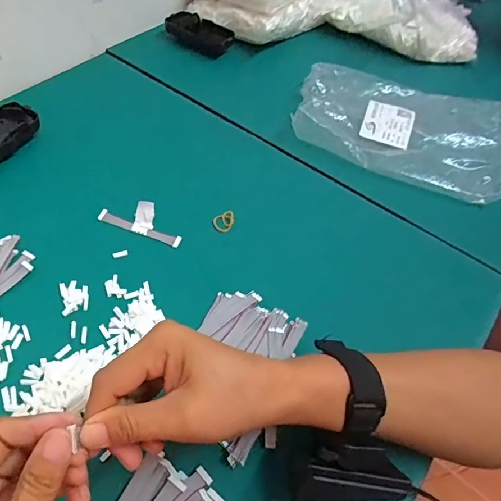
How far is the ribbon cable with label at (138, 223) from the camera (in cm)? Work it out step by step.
Endpoints: (101, 210), (182, 239)
Physical size ~ 8.7 cm
Size in the image = sqrt((182 - 101)**2 + (239 - 210)**2) = 86 px
Focal length ~ 410 px
Distance from the camera = focal length * physical size / size in the image = 410 * 8.7 / 86 = 41.5 cm
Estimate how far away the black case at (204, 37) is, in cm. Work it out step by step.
Endpoints: (165, 18), (228, 48)
Physical size ~ 10.8 cm
Size in the image = sqrt((228 - 165)**2 + (48 - 18)**2) = 70 px
Distance from the camera = focal length * physical size / size in the image = 410 * 10.8 / 70 = 63.3 cm
